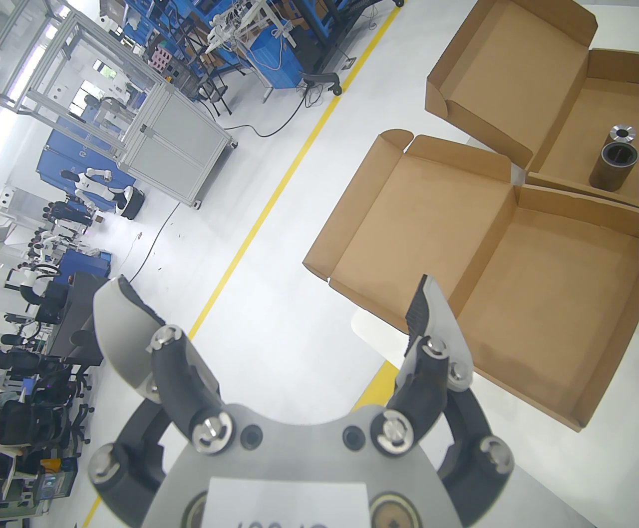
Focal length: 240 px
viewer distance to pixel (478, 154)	38.6 cm
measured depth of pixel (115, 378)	226.6 cm
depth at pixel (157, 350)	7.7 cm
